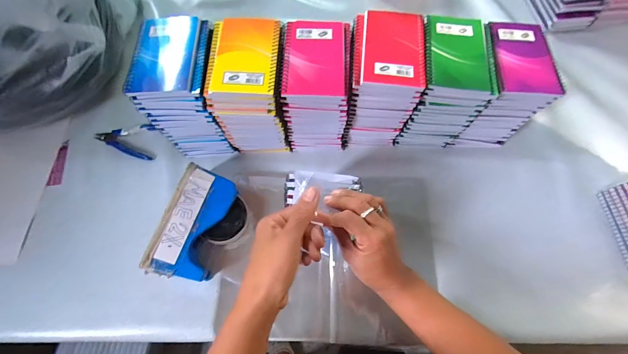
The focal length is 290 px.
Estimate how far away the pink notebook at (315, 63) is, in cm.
40.5
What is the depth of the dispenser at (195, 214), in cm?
44.4
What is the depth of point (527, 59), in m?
0.411
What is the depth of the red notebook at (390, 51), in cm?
40.2
